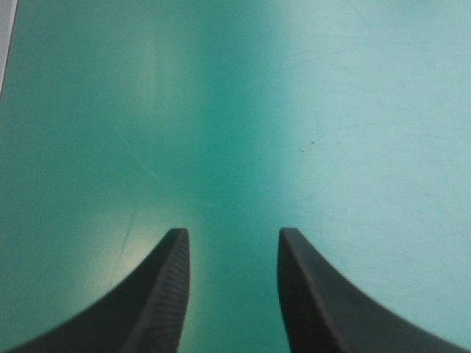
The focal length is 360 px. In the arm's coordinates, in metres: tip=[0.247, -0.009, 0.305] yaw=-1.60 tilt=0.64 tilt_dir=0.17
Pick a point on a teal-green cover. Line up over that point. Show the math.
Teal-green cover: at (294, 110)
Going straight down, the gripper lands at: (273, 254)
Error right in the picture ≈ 0.030 m
Error up in the picture ≈ 0.143 m
Picture right, in the arm's axes = (cos(yaw), sin(yaw)) = (cos(-1.60), sin(-1.60)) = (-0.029, -1.000)
Picture up, in the arm's axes = (-sin(yaw), cos(yaw)) = (1.000, -0.029)
Move = error right × picture right + error up × picture up = 0.030 × (-0.029, -1.000) + 0.143 × (1.000, -0.029) = (0.142, -0.034) m
Target = tip + move = (0.247, -0.009) + (0.142, -0.034) = (0.389, -0.043) m
Distance to move = √(0.142² + (-0.034)²) = 0.146 m
Lined up before the move (within 0.02 m)? 0.146 ≥ 0.02, so no
